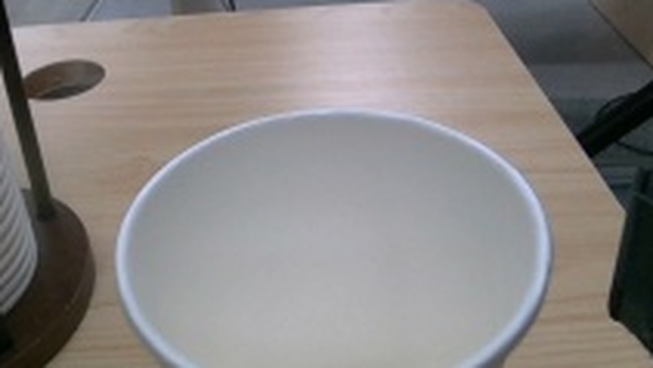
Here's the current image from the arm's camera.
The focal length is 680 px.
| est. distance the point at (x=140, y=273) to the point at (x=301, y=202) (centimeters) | 5.0 |
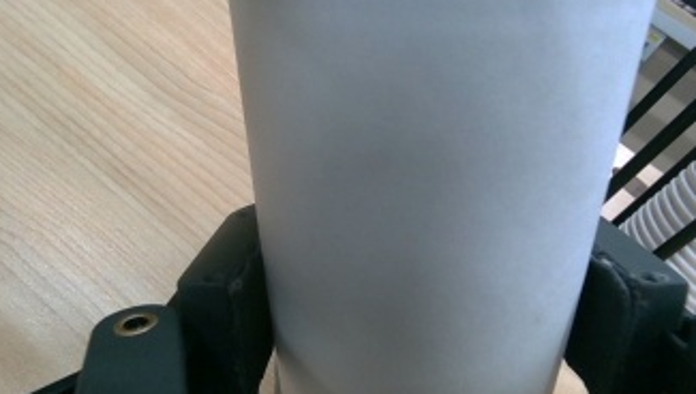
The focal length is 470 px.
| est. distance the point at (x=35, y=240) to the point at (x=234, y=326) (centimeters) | 10.8 |
